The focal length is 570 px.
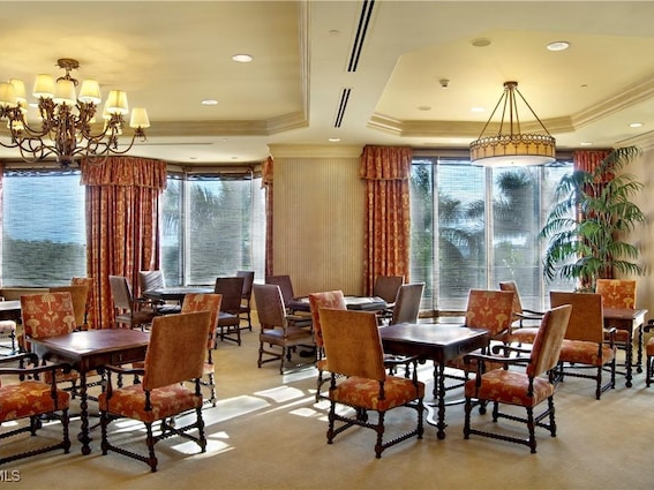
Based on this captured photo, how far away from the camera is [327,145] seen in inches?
313

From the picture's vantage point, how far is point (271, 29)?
427 centimetres

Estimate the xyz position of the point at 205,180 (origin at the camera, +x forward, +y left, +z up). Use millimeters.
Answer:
(10027, 2143, 1142)

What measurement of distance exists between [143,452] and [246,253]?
6.33 metres

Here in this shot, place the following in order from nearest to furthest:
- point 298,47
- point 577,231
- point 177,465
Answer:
point 177,465
point 298,47
point 577,231

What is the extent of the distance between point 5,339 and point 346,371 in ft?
21.5

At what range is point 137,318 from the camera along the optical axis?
24.2 feet

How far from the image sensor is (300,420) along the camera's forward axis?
453 centimetres

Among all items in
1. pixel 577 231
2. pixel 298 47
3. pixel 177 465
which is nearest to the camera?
pixel 177 465

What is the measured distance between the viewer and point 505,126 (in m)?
7.70

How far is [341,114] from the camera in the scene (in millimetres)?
6211

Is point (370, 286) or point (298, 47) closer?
point (298, 47)

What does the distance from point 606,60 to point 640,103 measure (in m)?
1.12

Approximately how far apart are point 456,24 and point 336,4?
2.78ft

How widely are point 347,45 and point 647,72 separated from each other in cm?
315

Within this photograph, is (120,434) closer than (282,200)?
Yes

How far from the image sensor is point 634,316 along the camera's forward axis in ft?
18.5

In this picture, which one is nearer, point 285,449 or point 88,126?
point 285,449

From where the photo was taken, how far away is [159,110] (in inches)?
263

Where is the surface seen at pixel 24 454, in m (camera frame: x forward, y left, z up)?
(3.62, 1.95, -1.35)

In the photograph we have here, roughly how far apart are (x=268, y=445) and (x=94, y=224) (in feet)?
20.6

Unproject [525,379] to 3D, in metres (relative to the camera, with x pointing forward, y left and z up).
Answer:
(4.10, -1.41, -0.96)

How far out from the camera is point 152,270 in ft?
30.4
